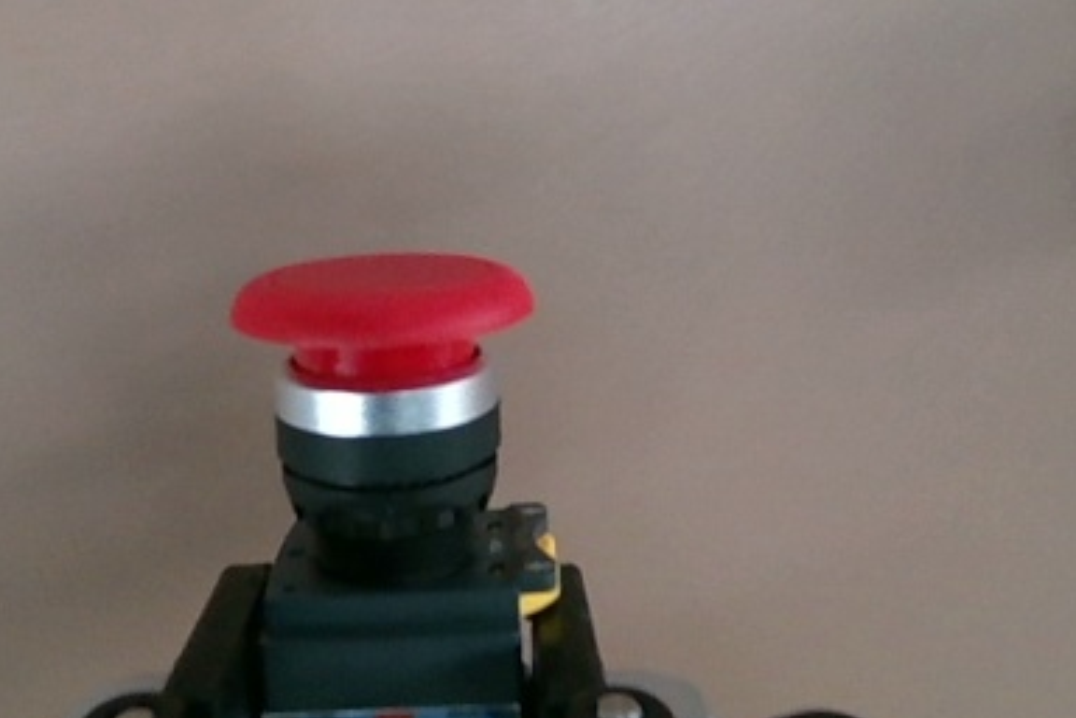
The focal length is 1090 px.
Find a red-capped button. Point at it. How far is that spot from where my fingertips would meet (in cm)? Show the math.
Where the fingertips would meet: at (400, 621), depth: about 16.4 cm
Red-capped button: at (368, 321), depth: about 13.2 cm
Forward = object depth - fingertip depth = 13.2 - 16.4 = -3.2 cm
Right of the fingertips: about -0.2 cm
Down from the fingertips: about -4.8 cm
Straight-line distance = sqrt(forward^2 + right^2 + down^2) = sqrt((-3.2)^2 + (-0.2)^2 + (-4.8)^2) = 5.8 cm
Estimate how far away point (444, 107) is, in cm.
32.8
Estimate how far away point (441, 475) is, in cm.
13.4
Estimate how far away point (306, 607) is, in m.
0.133
